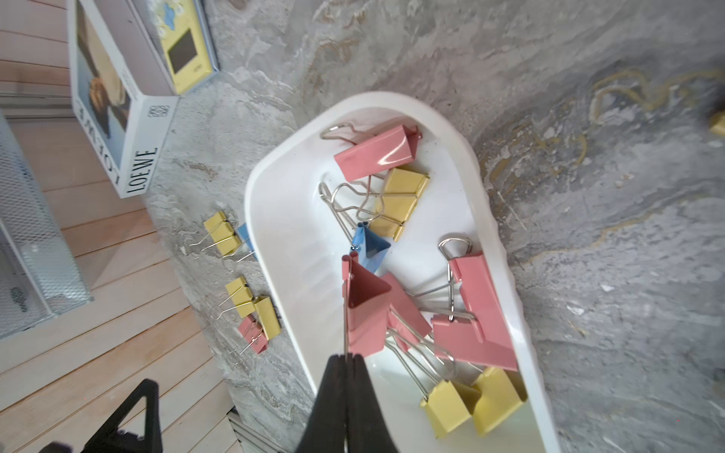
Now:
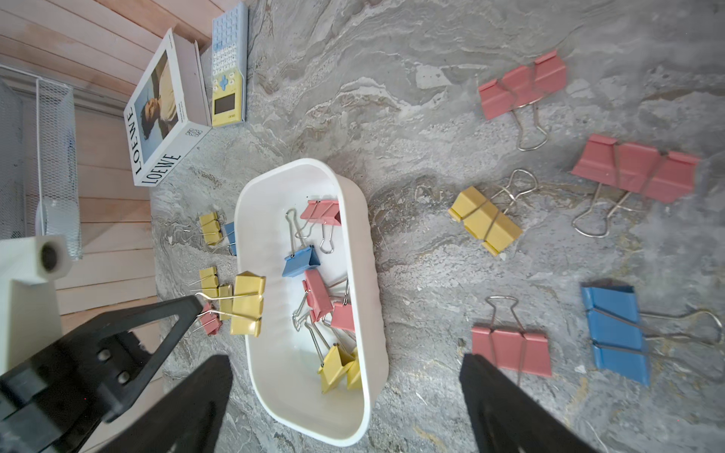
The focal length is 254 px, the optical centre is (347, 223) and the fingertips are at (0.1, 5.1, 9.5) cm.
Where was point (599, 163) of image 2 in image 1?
out of view
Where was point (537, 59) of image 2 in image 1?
out of view
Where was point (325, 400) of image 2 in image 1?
[448, 445]
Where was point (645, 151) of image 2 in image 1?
out of view
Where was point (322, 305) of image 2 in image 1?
[413, 325]
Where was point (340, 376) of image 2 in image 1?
[466, 423]
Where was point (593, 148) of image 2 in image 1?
out of view
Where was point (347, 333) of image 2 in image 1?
[466, 361]
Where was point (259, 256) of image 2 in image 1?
[296, 270]
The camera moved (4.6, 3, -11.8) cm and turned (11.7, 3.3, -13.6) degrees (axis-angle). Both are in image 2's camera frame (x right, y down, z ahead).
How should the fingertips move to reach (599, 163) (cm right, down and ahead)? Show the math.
In image 1: out of view, so can't triangulate
Estimated depth: about 15.8 cm
Right of the camera: about 15.8 cm
Down from the camera: about -3.5 cm
Offset = (right, down, depth) - fingertips = (15.8, -3.5, 15.8) - (0.1, 5.1, 9.5) = (15.7, -8.6, 6.3) cm
Would closing now pinch that exact spot? no
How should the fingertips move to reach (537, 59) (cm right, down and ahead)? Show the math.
In image 1: out of view, so can't triangulate
Estimated depth: about 18.3 cm
Right of the camera: about 13.8 cm
Down from the camera: about -11.1 cm
Offset = (right, down, depth) - fingertips = (13.8, -11.1, 18.3) - (0.1, 5.1, 9.5) = (13.7, -16.2, 8.8) cm
Would closing now pinch that exact spot? no
